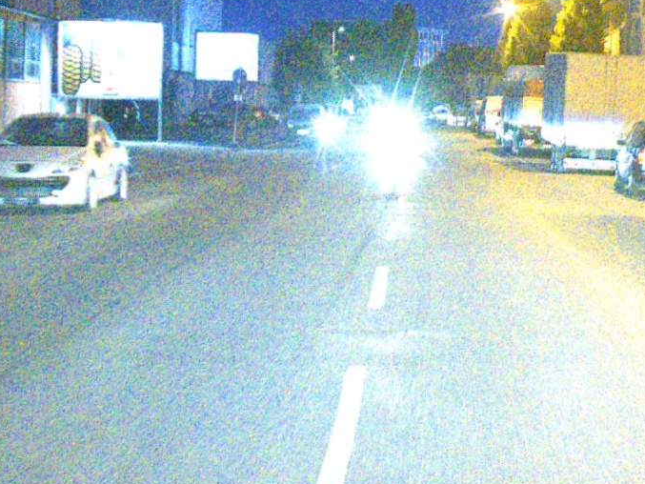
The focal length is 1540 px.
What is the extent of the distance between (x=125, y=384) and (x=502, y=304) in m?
4.47

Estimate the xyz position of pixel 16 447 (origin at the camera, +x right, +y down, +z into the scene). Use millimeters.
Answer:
(-1335, 853, 7056)

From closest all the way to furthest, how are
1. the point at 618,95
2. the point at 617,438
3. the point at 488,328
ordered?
the point at 617,438 < the point at 488,328 < the point at 618,95

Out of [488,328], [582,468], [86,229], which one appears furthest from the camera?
[86,229]

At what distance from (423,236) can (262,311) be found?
7554 mm

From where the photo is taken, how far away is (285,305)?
40.6ft

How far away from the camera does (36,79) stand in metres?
58.1

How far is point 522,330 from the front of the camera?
10.9 meters

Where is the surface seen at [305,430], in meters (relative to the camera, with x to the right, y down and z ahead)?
(-0.07, 0.84, 7.35)

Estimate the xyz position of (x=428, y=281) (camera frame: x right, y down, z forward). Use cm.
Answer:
(98, 35, 1422)

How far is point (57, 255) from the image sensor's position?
55.5 ft

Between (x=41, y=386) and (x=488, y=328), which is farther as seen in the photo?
(x=488, y=328)

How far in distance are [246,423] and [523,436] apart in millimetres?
1353

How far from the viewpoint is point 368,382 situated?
8822mm

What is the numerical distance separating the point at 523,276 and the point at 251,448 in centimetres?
792

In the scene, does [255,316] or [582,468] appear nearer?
[582,468]

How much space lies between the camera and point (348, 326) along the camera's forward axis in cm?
1105

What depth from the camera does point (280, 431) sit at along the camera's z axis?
740cm

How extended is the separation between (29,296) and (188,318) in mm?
2111

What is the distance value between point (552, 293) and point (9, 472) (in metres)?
7.35

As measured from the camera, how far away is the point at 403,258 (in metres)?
16.2

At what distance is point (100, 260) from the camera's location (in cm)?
1638

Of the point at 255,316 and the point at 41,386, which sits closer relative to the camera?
the point at 41,386
